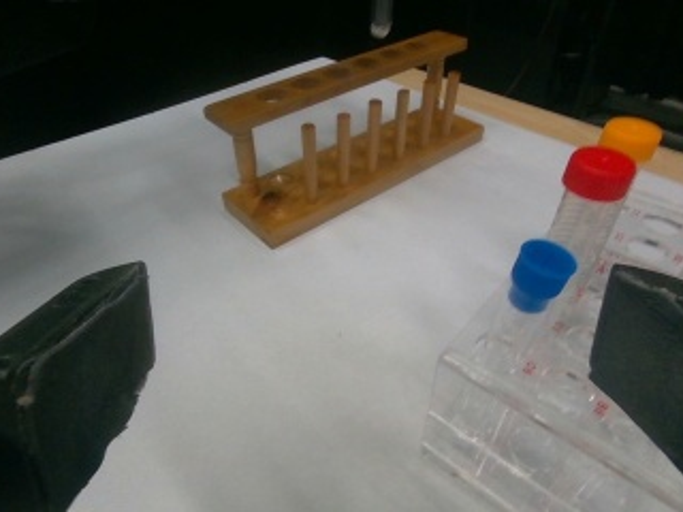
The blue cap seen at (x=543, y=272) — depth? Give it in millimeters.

134 millimeters

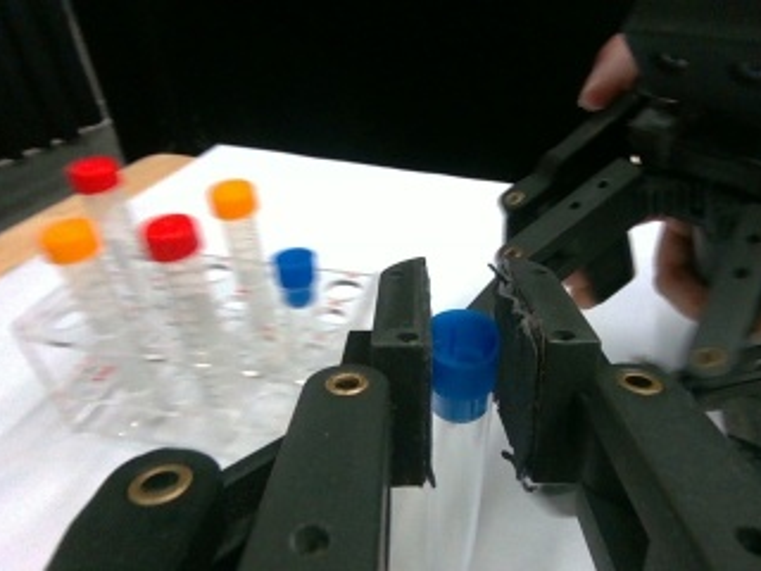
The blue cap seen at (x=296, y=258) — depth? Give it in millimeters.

197 millimeters

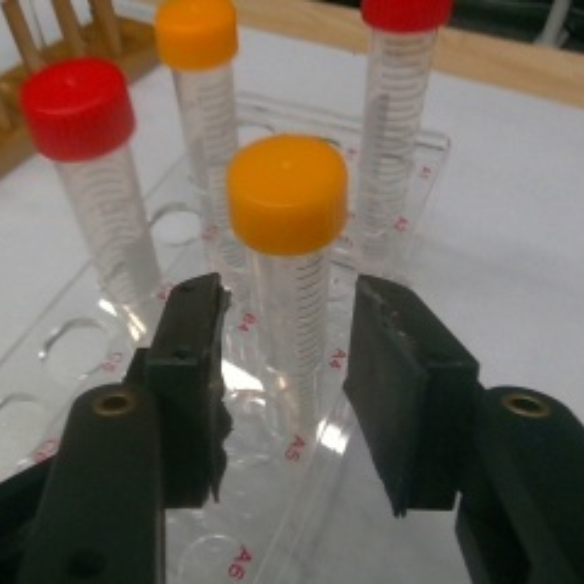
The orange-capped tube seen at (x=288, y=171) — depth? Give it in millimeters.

88 millimeters

